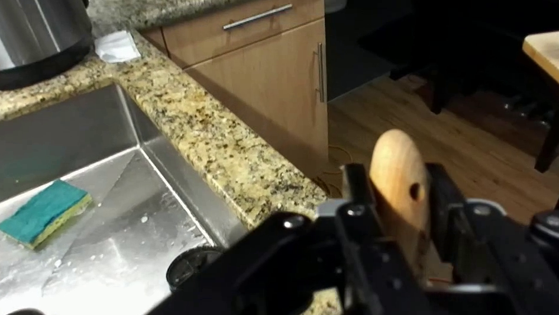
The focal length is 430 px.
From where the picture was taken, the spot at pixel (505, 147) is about 1768 mm away.
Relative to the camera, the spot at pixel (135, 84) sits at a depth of 707 mm.
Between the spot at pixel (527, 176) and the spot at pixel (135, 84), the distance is 1524 mm.
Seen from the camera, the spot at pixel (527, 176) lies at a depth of 1626 mm.
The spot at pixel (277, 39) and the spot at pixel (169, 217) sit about 656 mm from each other.
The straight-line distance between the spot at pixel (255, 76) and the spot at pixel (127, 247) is 668 mm.
